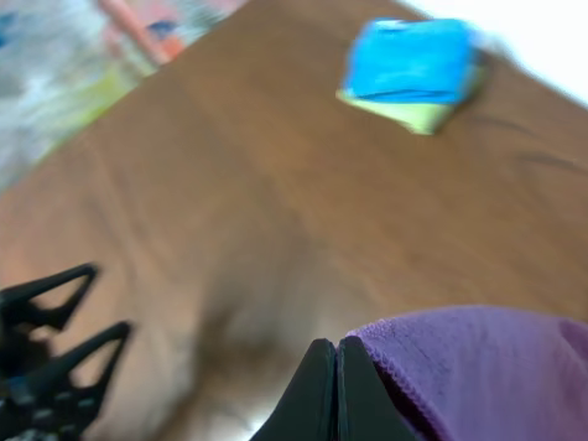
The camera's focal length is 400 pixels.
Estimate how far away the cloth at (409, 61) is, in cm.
52.5
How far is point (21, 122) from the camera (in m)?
0.90
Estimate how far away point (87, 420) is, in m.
0.31
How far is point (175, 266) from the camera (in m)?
0.56
